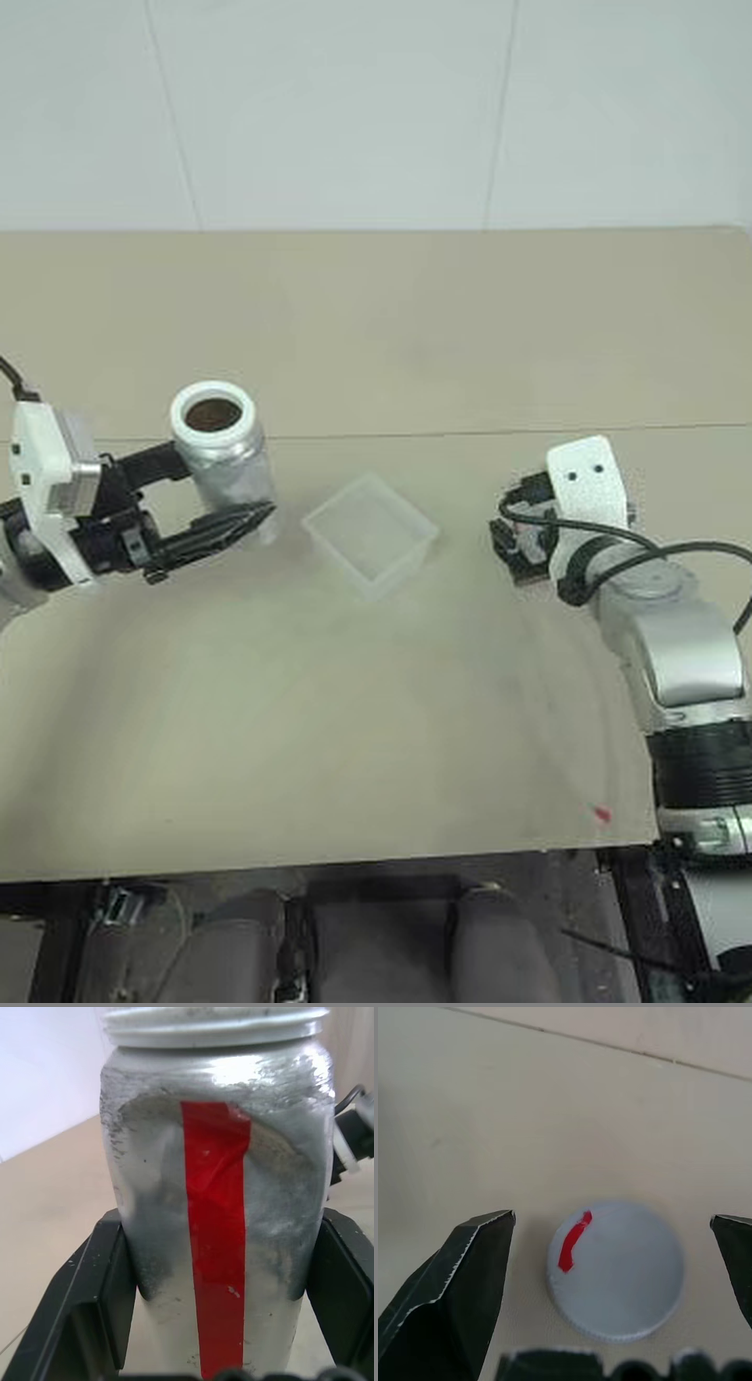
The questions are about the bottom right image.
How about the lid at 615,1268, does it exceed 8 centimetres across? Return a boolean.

False

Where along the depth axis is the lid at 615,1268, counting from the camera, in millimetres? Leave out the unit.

99

